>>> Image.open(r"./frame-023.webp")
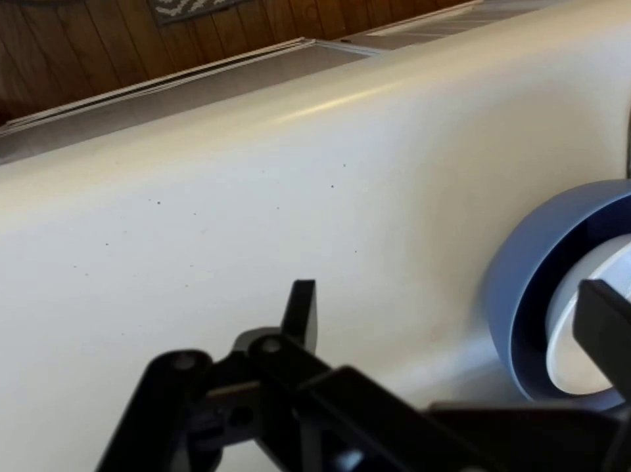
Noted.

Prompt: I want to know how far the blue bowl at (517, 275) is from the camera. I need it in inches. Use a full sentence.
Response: The photo places the blue bowl at (517, 275) at a depth of 11.8 inches.

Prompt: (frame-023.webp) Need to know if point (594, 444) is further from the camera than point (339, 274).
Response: No

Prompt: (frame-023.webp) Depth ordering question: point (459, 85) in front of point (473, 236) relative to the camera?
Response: Yes

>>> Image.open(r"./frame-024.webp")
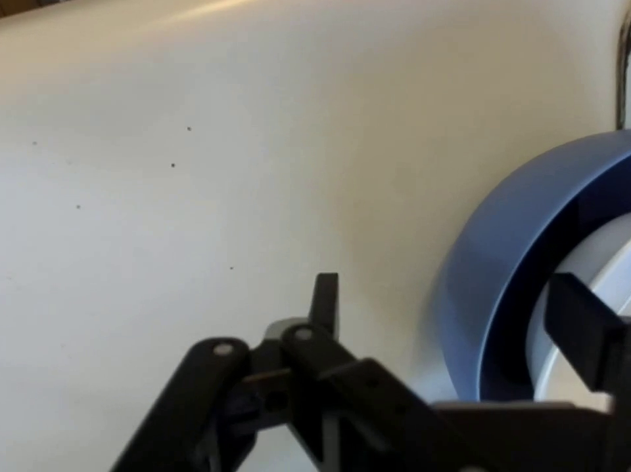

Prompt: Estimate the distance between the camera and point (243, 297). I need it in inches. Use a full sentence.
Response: From where the picture was taken, point (243, 297) is about 8.4 inches away.

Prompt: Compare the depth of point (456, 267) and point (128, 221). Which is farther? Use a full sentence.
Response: Of point (456, 267) and point (128, 221), the more distant from the viewpoint is point (456, 267).

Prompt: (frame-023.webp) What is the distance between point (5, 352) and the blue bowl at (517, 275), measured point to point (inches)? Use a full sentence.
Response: The segment joining point (5, 352) and the blue bowl at (517, 275) has a length of 12.2 inches.

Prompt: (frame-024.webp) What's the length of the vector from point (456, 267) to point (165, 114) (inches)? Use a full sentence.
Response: From point (456, 267) to point (165, 114) it is 5.6 inches.

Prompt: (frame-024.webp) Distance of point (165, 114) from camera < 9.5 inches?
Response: Yes

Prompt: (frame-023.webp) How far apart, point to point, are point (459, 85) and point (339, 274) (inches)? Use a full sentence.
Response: The vector from point (459, 85) to point (339, 274) has a length of 5.5 inches.

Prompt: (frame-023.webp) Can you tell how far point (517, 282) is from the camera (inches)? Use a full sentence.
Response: Along the camera's viewing axis, point (517, 282) is 11.7 inches out.

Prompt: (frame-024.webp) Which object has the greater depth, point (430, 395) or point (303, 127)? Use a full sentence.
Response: Of point (430, 395) and point (303, 127), the camera is farther from point (430, 395).

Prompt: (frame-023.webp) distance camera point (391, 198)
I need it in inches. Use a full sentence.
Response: Along the camera's viewing axis, point (391, 198) is 12.0 inches out.

